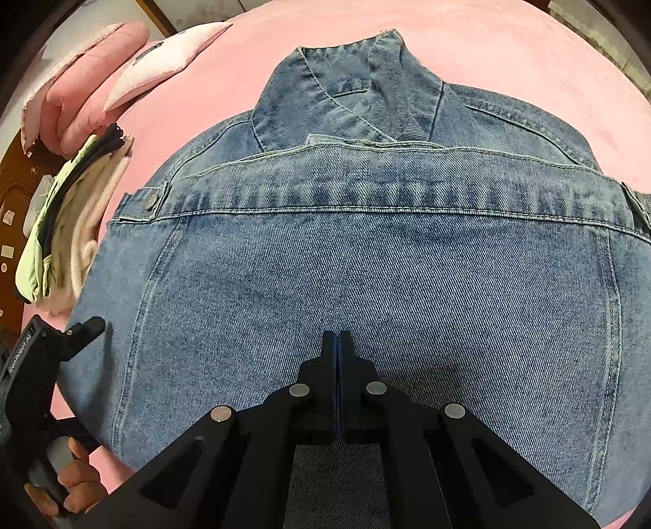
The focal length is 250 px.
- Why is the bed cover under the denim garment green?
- The bed cover under the denim garment is pink, not green.
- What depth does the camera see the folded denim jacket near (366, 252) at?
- About 12.8cm.
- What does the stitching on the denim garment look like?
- It has pale lines of stitching running along its seams.
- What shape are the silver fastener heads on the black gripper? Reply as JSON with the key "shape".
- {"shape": "round"}
